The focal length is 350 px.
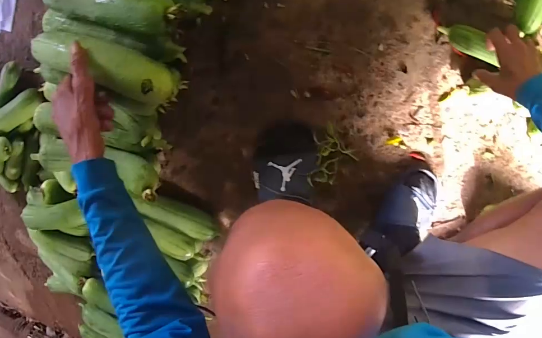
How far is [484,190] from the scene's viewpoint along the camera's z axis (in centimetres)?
65.4

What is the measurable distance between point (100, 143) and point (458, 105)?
1.914 ft

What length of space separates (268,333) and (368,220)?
54.8 cm

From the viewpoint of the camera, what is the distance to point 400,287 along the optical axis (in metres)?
0.386

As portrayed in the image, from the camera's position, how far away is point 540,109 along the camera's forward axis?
0.329 m

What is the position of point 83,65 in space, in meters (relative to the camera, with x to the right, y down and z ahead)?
(-0.236, -0.119, 0.362)

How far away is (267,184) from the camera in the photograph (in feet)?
1.949

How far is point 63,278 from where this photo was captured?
697 millimetres

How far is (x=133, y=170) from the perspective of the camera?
527 mm

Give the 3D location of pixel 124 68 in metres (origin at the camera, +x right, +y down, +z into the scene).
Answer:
(-0.186, -0.117, 0.383)

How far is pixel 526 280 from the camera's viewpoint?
33.6 cm

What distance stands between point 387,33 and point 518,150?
1.308 ft

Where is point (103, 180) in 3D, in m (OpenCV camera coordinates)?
(-0.203, 0.015, 0.377)

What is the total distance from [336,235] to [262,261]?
4.6cm

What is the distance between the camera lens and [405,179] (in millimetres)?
610

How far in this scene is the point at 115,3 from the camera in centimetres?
35.0
